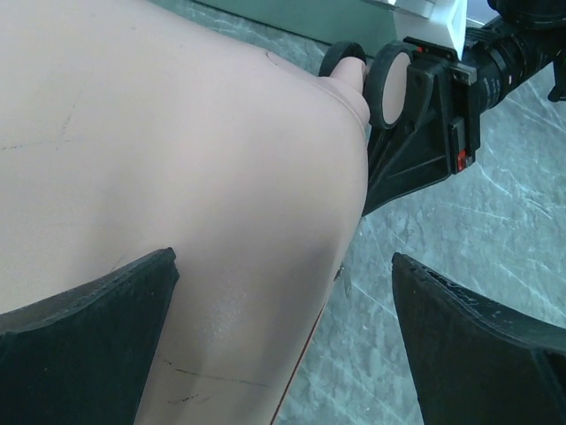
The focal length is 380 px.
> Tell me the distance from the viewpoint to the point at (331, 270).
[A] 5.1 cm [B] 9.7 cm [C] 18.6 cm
[C] 18.6 cm
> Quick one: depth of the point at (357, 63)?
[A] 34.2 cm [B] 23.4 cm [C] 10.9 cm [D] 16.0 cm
[B] 23.4 cm
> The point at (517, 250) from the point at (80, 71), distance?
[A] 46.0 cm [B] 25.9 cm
[A] 46.0 cm
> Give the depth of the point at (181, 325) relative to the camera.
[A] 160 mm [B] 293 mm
[A] 160 mm
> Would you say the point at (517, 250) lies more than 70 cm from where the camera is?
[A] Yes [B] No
[B] No
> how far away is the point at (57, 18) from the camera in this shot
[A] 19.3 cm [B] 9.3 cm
[A] 19.3 cm
